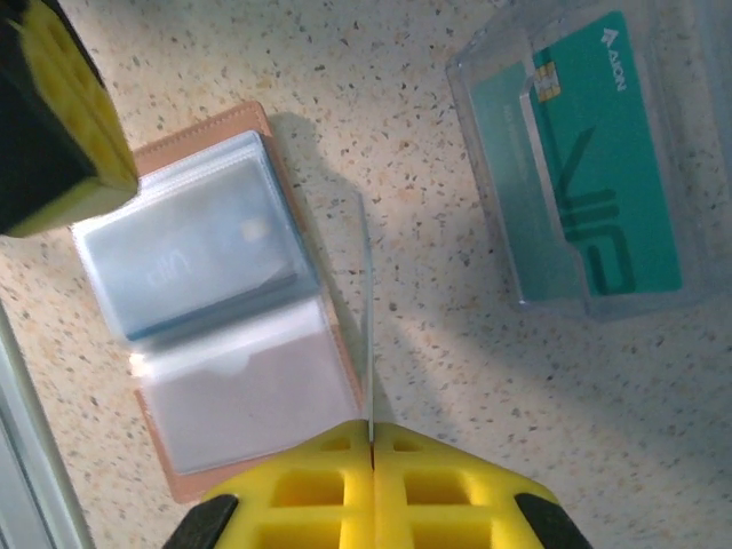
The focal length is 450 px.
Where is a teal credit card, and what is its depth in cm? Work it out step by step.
Pixel: (586, 96)
Edges: (545, 48), (603, 296)
Span in pixels = sqrt((603 - 545)^2 + (296 - 48)^2) = 255 px
Actual span ≈ 8.6 cm
Depth = focal length * actual span / span in pixels = 450 * 8.6 / 255 = 15.2 cm
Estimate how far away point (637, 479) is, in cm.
19.2
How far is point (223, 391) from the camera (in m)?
0.198
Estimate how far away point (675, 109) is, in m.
0.169
